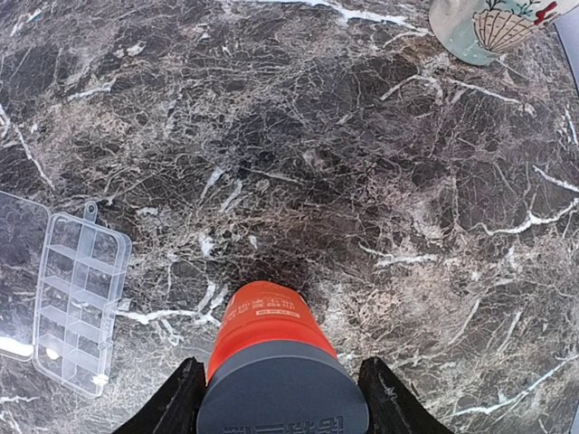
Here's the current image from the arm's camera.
[request] What's the distance from my viewpoint to pixel (482, 285)?
[A] 10 centimetres
[B] 5 centimetres
[C] 41 centimetres
[D] 20 centimetres
[reply] D
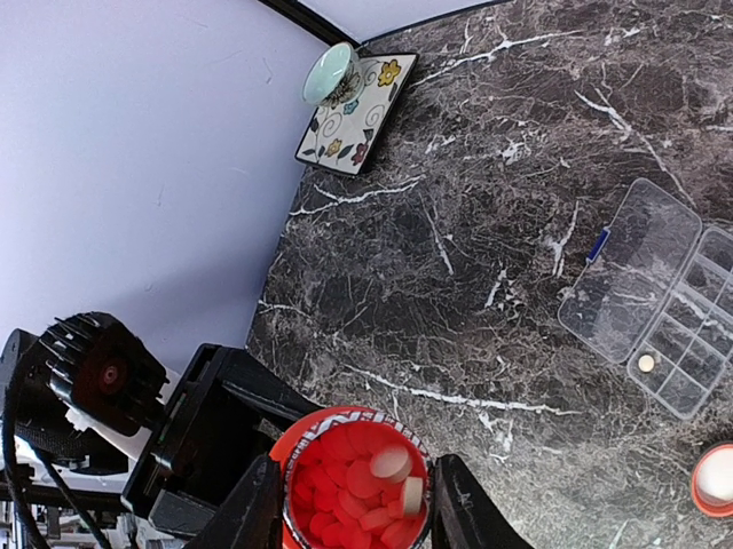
[request] What's the distance from my viewpoint to pixel (463, 245)?
[A] 13 centimetres
[B] 27 centimetres
[C] 19 centimetres
[D] 39 centimetres
[reply] D
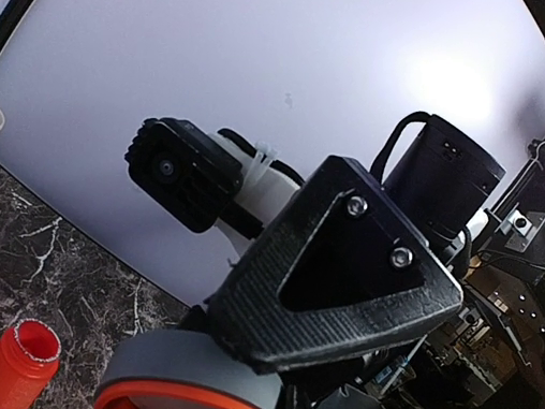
[request] What's the distance from my viewpoint to pixel (78, 220)?
[A] 63 centimetres
[B] 32 centimetres
[reply] A
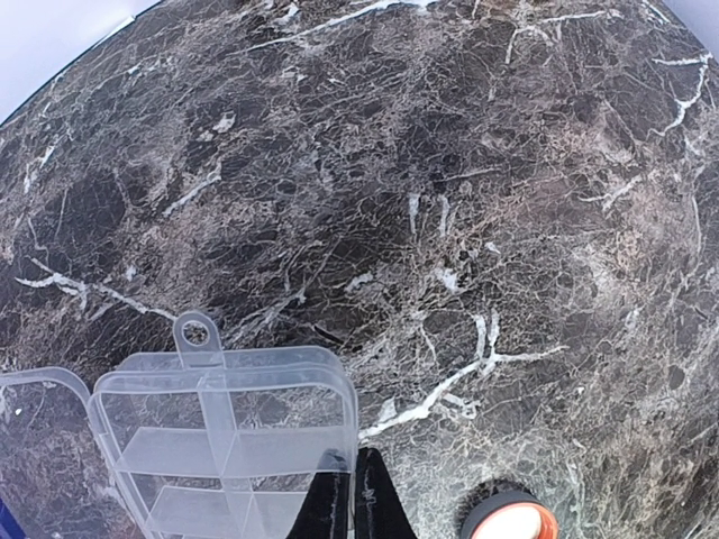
[request] What's the distance from my viewpoint to pixel (65, 229)?
[A] 61 centimetres
[B] 36 centimetres
[C] 13 centimetres
[D] 22 centimetres
[reply] D
